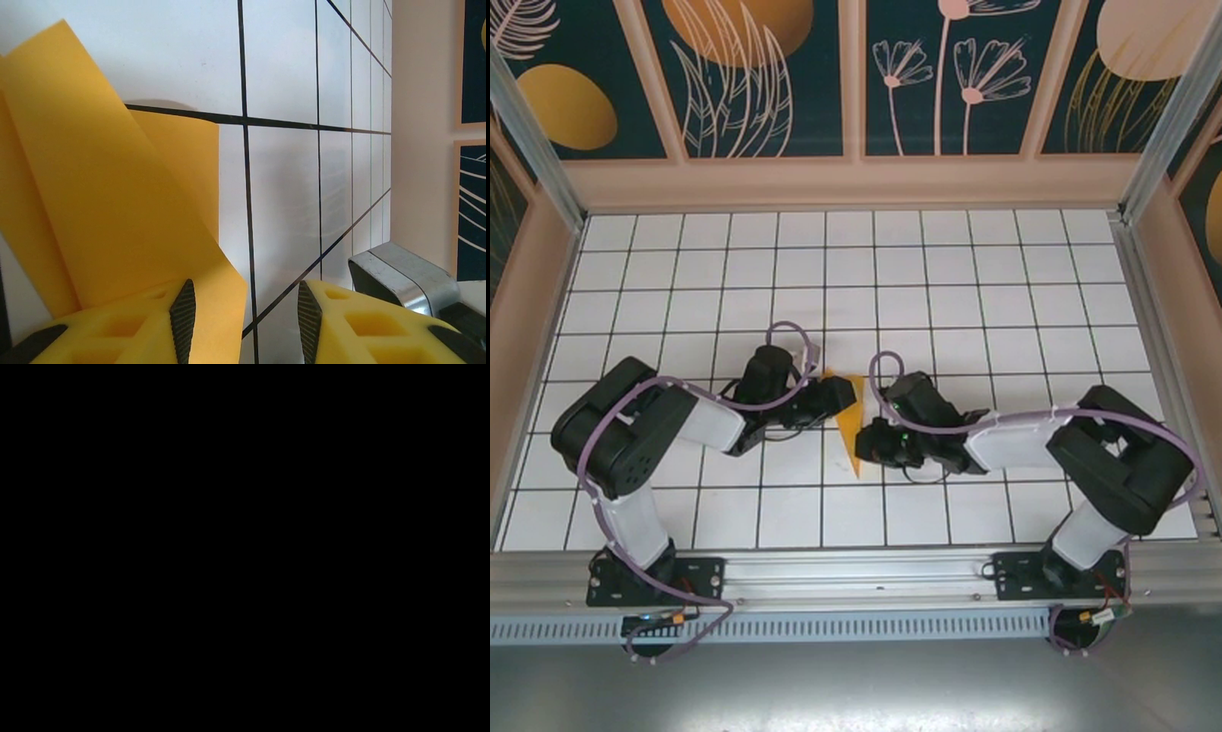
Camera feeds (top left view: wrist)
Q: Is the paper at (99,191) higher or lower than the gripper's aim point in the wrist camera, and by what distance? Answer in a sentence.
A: In the end effector frame, the vertical misalignment between the approach axis and the paper at (99,191) is 36 millimeters up.
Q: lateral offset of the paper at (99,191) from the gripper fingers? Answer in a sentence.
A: I need to move sideways to line up with the paper at (99,191), and the move is 38 millimeters left.
